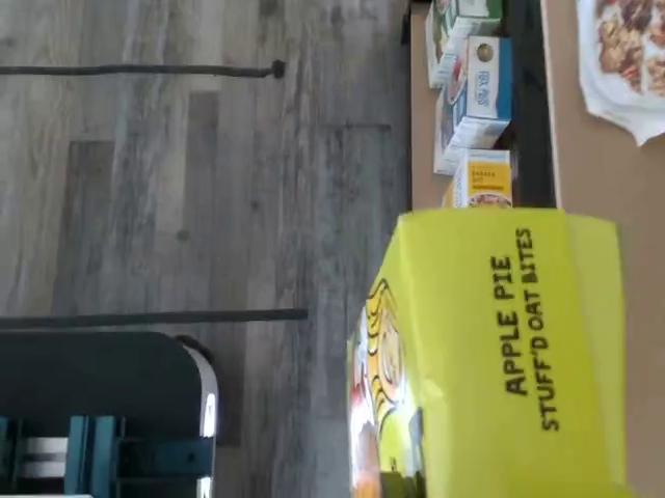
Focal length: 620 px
Tell me how much more distant the point at <315, 379> is than the point at <599, 137>. Answer in m. Just the number.
0.673

Tell me how much more distant the point at <68, 173> is than the point at <570, 67>. Answer in m. Just the number.
0.758

Is the point at <169, 43> less than 0.7 meters from the camera? (Y/N)
N

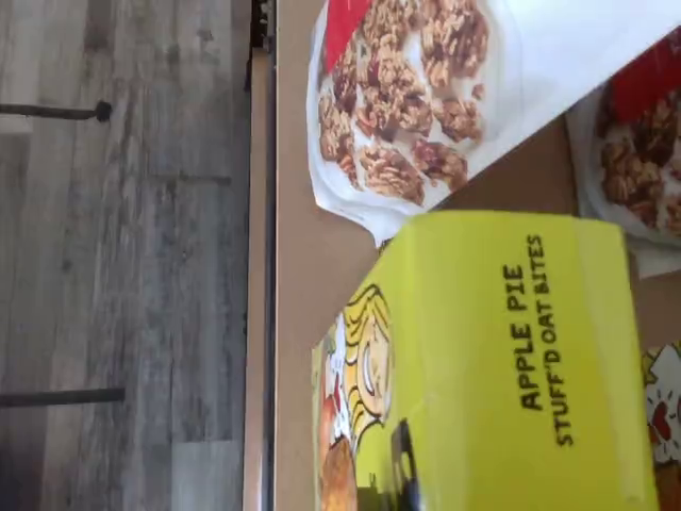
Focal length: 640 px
Tell me how much more distant the point at <39, 247> is than the point at <415, 127>. Answer in m. Just the number.
0.769

Tell me how much more distant the point at <169, 428> is than the point at <443, 333>. Answer in m. Just the number.
0.814

Is the point at <466, 224> less than 0.3 meters from the camera? (Y/N)
Y

